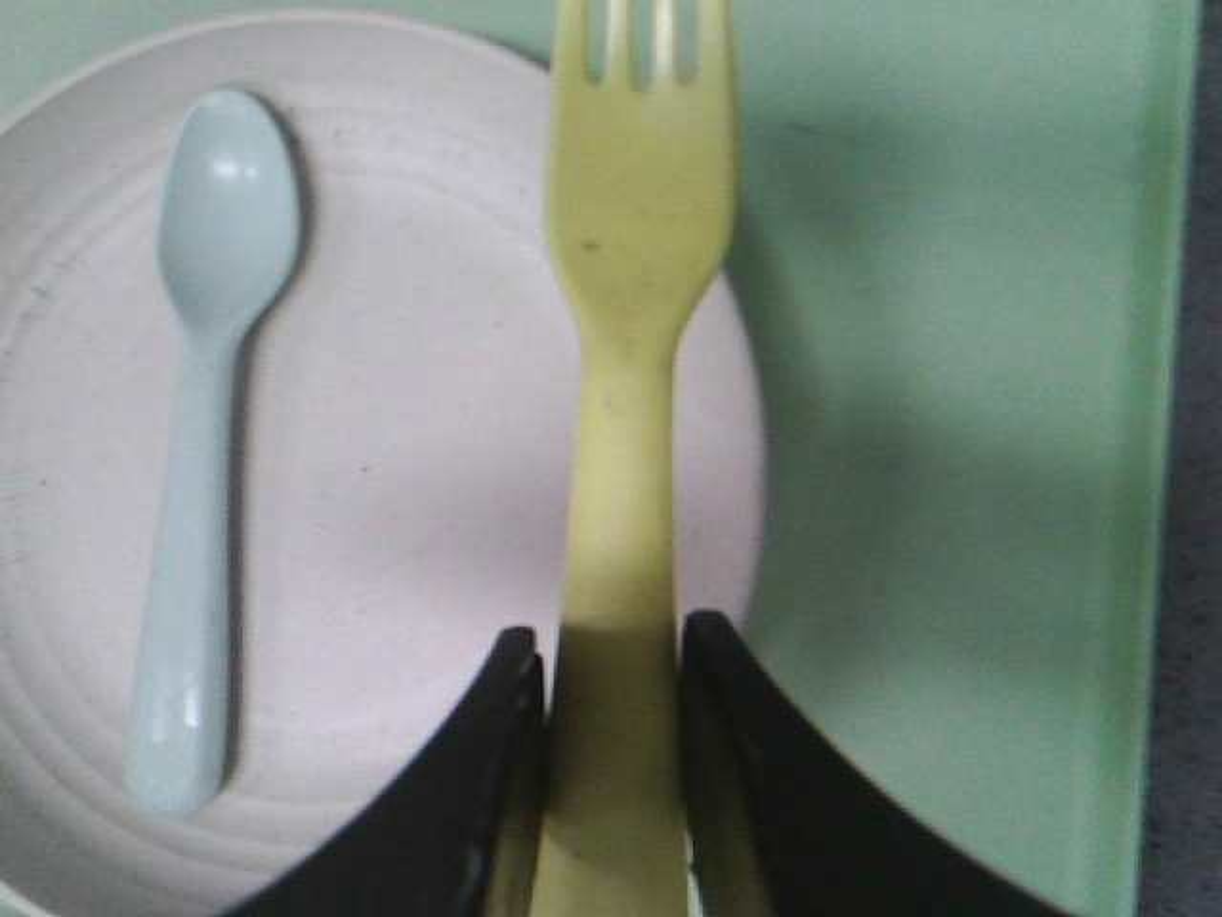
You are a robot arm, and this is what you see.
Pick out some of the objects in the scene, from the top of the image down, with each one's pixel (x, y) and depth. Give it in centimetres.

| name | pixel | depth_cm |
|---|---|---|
| light blue spoon | [231, 216] | 22.1 |
| green tray | [955, 262] | 22.0 |
| white plate | [409, 438] | 22.4 |

